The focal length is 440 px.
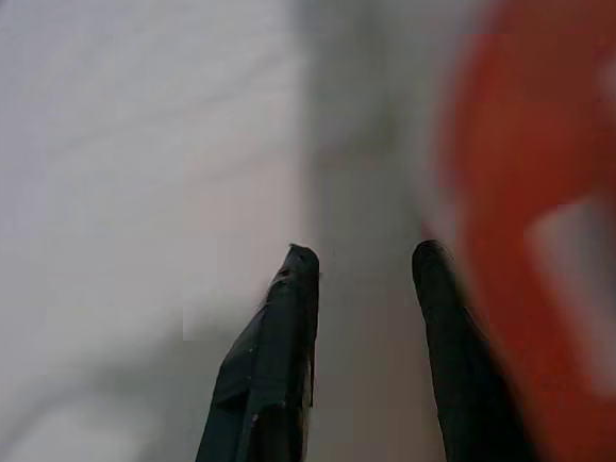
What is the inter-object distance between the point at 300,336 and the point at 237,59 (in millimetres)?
189

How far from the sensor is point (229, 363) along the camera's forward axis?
0.242 feet

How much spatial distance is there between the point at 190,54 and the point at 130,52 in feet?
0.143

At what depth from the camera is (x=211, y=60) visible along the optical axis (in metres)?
0.231

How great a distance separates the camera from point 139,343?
16.0 cm

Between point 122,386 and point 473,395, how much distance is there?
0.423 ft

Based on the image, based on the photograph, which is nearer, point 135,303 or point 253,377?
point 253,377

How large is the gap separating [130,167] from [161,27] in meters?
0.106

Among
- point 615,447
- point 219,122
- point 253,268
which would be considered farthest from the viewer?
point 219,122

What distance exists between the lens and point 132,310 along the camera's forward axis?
16.8 cm

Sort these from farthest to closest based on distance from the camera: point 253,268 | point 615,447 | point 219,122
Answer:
point 219,122 → point 253,268 → point 615,447

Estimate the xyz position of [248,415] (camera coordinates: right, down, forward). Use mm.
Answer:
(-9, 27, 63)

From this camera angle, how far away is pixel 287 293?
3.35 inches

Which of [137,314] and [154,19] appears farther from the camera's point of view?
[154,19]

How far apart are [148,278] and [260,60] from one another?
12.3cm

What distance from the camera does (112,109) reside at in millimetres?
232

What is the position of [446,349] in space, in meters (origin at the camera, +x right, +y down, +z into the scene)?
(0.024, 0.021, 0.076)

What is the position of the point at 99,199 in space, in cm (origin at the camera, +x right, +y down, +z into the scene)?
(-9.6, -1.5, 20.2)

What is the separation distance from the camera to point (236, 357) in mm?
74

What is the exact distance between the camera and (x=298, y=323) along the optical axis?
78mm

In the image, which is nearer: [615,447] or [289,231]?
[615,447]

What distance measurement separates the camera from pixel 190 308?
0.530ft

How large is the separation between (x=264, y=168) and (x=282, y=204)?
0.86 inches
